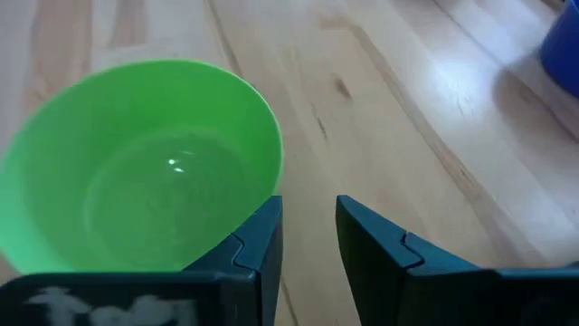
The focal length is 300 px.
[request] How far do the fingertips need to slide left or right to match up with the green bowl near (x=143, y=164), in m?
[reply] Left: 0.096 meters.
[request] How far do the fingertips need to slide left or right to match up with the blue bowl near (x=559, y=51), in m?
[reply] Right: 0.202 meters.
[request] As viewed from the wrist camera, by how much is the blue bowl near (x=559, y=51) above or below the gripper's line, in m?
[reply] Up: 0.056 meters.
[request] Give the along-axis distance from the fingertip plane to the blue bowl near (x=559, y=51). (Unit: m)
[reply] 0.149 meters.
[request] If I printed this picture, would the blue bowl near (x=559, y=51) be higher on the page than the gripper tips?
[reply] Yes.
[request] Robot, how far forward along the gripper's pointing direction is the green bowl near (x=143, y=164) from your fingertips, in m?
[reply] 0.067 meters.
